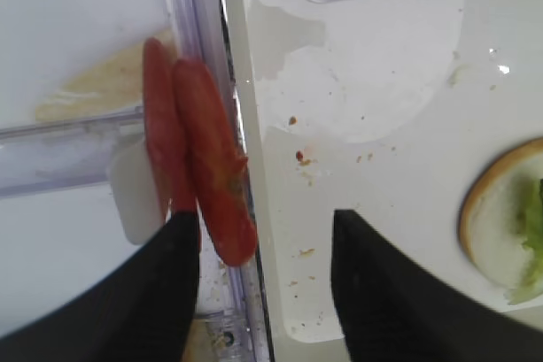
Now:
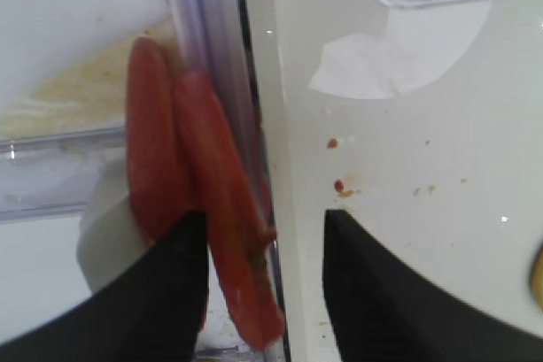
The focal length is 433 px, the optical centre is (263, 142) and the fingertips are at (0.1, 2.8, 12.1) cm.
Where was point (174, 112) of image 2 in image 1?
[174, 89]
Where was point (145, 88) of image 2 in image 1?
[156, 68]
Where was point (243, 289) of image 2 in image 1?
[224, 216]
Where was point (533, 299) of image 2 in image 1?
[463, 250]
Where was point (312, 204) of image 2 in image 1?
[279, 171]
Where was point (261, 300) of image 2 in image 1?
[241, 216]
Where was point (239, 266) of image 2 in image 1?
[221, 198]
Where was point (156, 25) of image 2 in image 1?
[159, 32]
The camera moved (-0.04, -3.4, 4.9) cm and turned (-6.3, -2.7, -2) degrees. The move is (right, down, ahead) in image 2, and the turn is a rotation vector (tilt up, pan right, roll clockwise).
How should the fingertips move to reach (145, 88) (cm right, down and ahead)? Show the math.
Match in image 1: (156, 68)
Lens distortion: small
Corrected for the turn = (156, 68) rotated by (6.3, 2.7, 2) degrees = (178, 15)
Disparity in y = 15 - 88 = -73 px
Pixels from centre = 15 - 142 = -127 px
Depth = (focal length * move down - pixels from centre * move ahead) / disparity = (433 * (-3.4) - (-127) * 4.9) / (-73) = (-1472.2 - (-622.3)) / (-73) = -849.9 / (-73) = 11.6 cm
Right of the camera = (x - centre x) * depth / focal length = (145 - 263) * 11.6 / 433 = -3.2 cm
Down from the camera = (y - centre y) * depth / focal length = (88 - 142) * 11.6 / 433 = -1.4 cm
Offset = (right, down, depth) - fingertips = (-3.2, -1.4, 11.6) - (0.1, 2.8, 12.1) = (-3.3, -4.2, -0.5) cm
Would the fingertips close on that exact spot? no
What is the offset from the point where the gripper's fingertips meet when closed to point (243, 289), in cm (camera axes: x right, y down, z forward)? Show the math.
Match in image 1: (224, 216)
Lens distortion: small
Corrected for the turn = (224, 216) rotated by (6.3, 2.7, 2) degrees = (243, 167)
Disparity in y = 167 - 289 = -122 px
Pixels from centre = 167 - 142 = 25 px
Depth = (focal length * move down - pixels from centre * move ahead) / disparity = (433 * (-3.4) - 25 * 4.9) / (-122) = (-1472.2 - 122.5) / (-122) = -1594.7 / (-122) = 13.1 cm
Right of the camera = (x - centre x) * depth / focal length = (243 - 263) * 13.1 / 433 = -0.6 cm
Down from the camera = (y - centre y) * depth / focal length = (289 - 142) * 13.1 / 433 = 4.4 cm
Offset = (right, down, depth) - fingertips = (-0.6, 4.4, 13.1) - (0.1, 2.8, 12.1) = (-0.7, 1.6, 1.0) cm
Would the fingertips close on that exact spot? no
